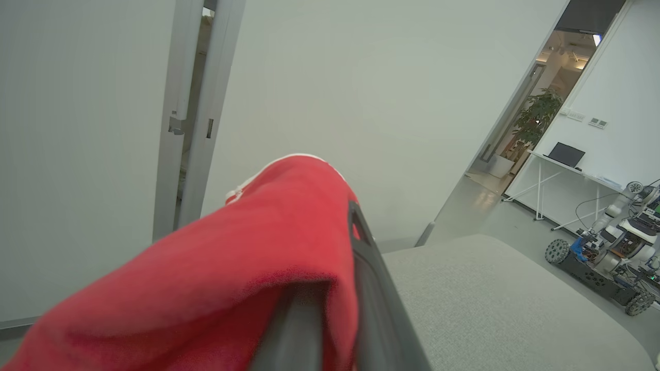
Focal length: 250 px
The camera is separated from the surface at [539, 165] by 2701 mm.
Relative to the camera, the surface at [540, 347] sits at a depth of 403 mm.
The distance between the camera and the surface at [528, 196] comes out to 2858 mm.
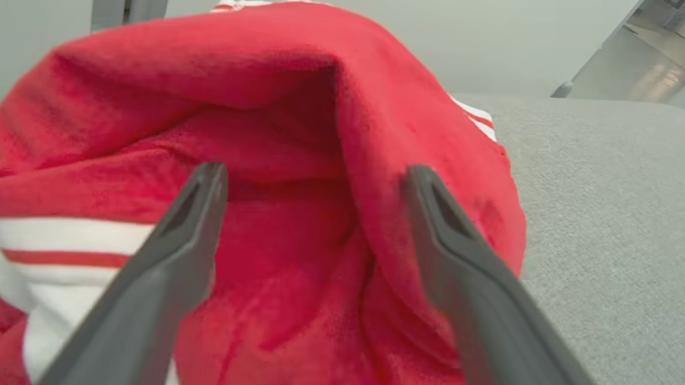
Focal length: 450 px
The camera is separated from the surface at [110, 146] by 113 mm.
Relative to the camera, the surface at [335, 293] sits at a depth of 123 mm.
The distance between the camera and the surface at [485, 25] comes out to 701 mm.
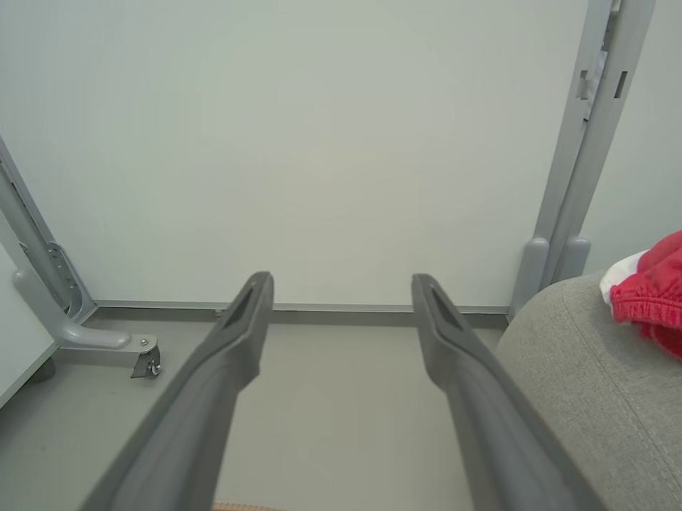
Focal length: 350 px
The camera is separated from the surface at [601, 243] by 564 mm.
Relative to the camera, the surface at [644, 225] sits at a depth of 541 mm.
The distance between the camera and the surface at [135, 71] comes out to 480 mm.
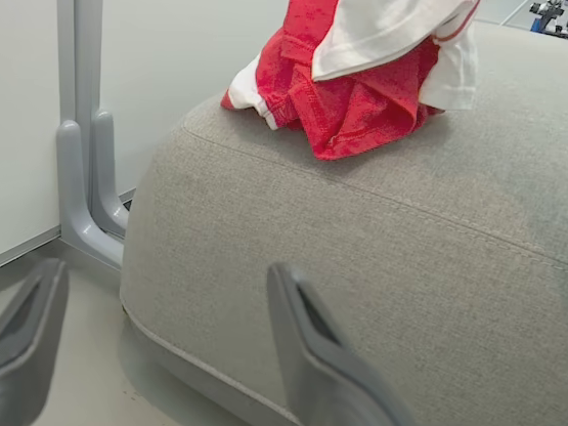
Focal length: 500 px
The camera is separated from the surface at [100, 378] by 531 mm.
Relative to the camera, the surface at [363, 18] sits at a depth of 382 mm.
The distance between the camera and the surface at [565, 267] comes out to 348 mm.
